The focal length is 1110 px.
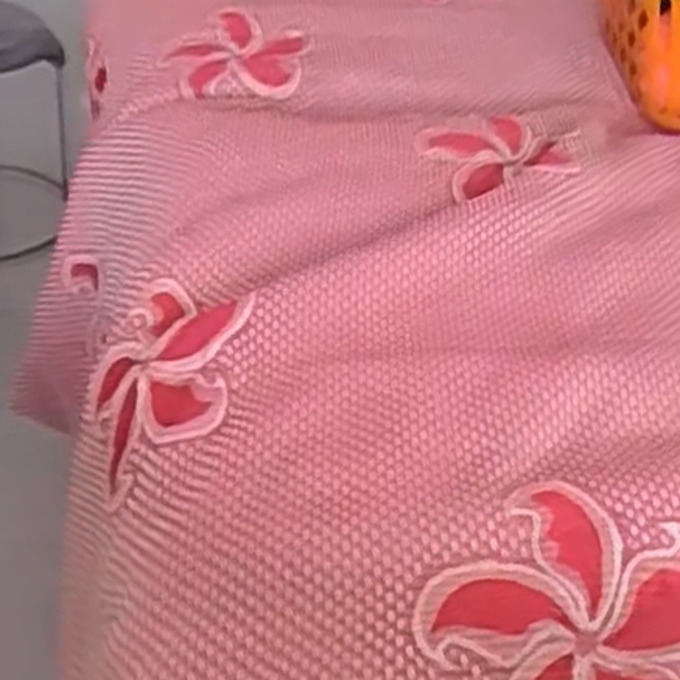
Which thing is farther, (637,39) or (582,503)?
(637,39)

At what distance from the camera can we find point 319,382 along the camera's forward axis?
562mm

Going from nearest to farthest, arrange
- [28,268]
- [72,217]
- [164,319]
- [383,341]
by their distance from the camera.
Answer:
1. [383,341]
2. [164,319]
3. [72,217]
4. [28,268]

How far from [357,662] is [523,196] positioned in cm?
37.2

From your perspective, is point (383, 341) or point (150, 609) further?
point (383, 341)

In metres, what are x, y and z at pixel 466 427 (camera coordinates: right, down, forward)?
(0.061, 0.042, 0.530)

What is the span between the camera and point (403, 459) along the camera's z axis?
0.513m

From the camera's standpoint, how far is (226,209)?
28.52 inches

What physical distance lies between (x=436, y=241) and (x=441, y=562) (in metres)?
0.262

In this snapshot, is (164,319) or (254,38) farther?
(254,38)

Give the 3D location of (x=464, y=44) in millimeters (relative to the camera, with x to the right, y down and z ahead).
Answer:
(113, -267, 1014)

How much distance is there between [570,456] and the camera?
1.678ft

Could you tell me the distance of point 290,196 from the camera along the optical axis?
2.419ft

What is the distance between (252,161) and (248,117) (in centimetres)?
8.7

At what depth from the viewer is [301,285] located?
63.1 centimetres

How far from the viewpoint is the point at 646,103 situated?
3.303 feet

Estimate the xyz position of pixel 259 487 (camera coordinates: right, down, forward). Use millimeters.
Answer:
(-37, 68, 513)

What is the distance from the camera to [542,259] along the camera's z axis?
645 millimetres

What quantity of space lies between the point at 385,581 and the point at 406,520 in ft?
0.118

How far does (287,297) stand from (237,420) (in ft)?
0.312

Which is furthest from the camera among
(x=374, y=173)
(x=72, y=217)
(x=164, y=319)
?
(x=72, y=217)

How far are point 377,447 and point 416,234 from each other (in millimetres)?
199

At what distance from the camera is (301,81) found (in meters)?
0.918
